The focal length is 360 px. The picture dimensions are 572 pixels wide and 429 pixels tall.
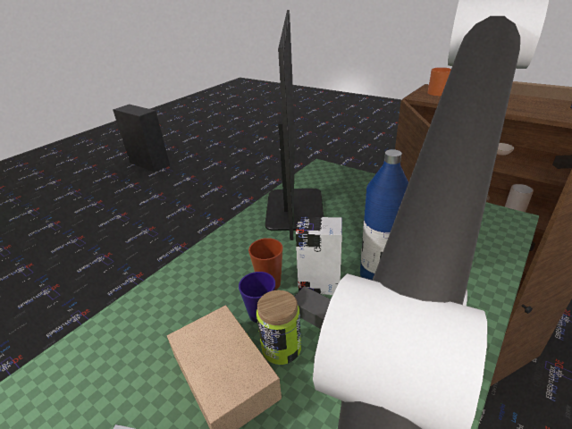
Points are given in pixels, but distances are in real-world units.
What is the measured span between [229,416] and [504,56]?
0.591 m

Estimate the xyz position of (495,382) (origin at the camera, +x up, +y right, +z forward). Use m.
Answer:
(-0.725, 0.907, 1.572)

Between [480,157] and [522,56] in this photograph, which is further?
[522,56]

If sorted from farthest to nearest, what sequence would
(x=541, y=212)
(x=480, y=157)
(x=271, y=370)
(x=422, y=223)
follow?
1. (x=541, y=212)
2. (x=271, y=370)
3. (x=480, y=157)
4. (x=422, y=223)

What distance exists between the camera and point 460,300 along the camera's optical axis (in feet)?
0.800

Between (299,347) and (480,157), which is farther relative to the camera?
(299,347)

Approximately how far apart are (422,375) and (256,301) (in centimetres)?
53.1

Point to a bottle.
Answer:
(381, 210)

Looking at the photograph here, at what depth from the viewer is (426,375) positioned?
0.199 m

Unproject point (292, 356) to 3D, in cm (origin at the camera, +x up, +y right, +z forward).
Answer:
(-26.0, 1.2, 66.8)

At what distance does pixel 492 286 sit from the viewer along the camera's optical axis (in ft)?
2.651

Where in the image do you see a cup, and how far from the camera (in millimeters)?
[265, 252], 840 millimeters

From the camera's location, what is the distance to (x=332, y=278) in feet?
2.572

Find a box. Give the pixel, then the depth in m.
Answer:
(319, 253), 0.749 m

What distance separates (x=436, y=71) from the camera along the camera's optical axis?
1.533 m

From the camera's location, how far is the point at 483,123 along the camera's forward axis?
315 millimetres

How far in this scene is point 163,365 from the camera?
2.259 ft

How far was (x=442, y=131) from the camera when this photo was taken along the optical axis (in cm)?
32.0

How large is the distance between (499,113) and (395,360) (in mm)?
253

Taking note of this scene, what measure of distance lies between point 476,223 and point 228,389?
47.0 cm
